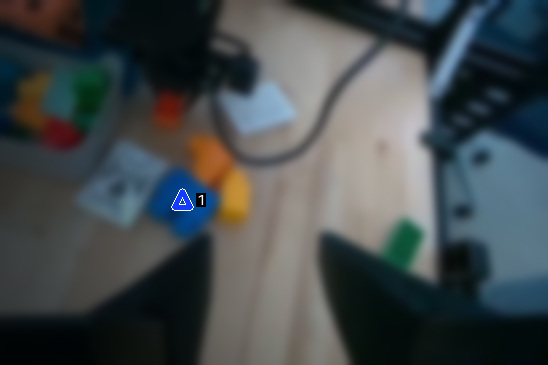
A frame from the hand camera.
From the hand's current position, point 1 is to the left.
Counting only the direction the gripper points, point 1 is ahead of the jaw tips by 0.236 metres.
